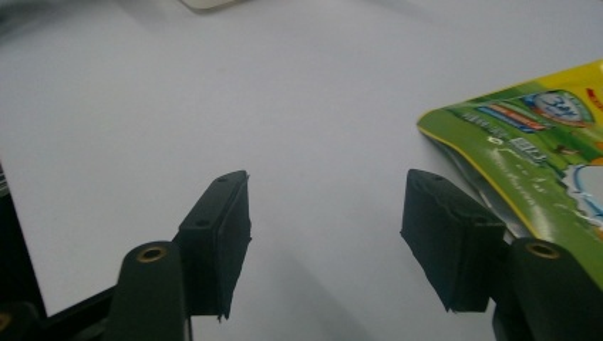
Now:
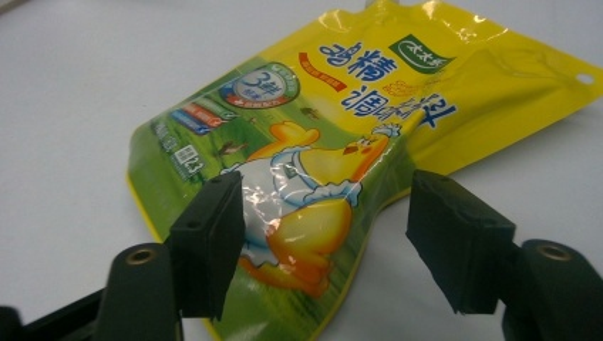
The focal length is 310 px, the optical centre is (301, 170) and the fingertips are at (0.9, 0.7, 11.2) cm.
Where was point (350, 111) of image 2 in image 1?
out of view
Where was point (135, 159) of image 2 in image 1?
[453, 137]
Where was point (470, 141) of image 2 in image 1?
out of view
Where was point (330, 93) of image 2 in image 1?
out of view
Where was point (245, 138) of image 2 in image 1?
[575, 146]
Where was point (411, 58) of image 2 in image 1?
out of view
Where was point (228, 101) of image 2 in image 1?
[536, 112]
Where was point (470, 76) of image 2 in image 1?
out of view
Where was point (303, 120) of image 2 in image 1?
out of view
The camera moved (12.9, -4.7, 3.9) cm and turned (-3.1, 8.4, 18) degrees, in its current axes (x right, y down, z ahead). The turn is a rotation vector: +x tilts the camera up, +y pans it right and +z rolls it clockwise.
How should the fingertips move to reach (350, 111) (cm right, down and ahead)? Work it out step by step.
Same point in image 1: out of view, so can't triangulate
Depth by eye ≈ 15.1 cm
Right of the camera = (x − centre x) × depth / focal length = (350 − 301) × 15.1 / 310 = 2.4 cm
Down from the camera = (y − centre y) × depth / focal length = (111 − 170) × 15.1 / 310 = -2.9 cm
From the fingertips = (right, down, depth) − fingertips = (2.4, -2.9, 15.1) − (0.9, 0.7, 11.2) = (1.5, -3.6, 3.9) cm
Would closing now pinch that exact spot? no
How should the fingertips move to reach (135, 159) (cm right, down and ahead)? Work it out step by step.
Same point in image 1: (453, 137)
Lens distortion: small
Corrected for the turn = (453, 137) rotated by (3.1, -8.4, -18) degrees = (383, 86)
Shift in x = 383 − 135 = 248 px
Pixels from centre = 383 − 301 = 82 px
Depth = (focal length × move right − pixels from centre × move ahead) / shift = (310 × 12.9 − 82 × 3.9) / 248 = (3999 − 319.8) / 248 = 3679.2 / 248 = 14.8 cm
Right of the camera = (x − centre x) × depth / focal length = (135 − 301) × 14.8 / 310 = -7.9 cm
Down from the camera = (y − centre y) × depth / focal length = (159 − 170) × 14.8 / 310 = -0.5 cm
From the fingertips = (right, down, depth) − fingertips = (-7.9, -0.5, 14.8) − (0.9, 0.7, 11.2) = (-8.8, -1.2, 3.6) cm
Would closing now pinch that exact spot? no
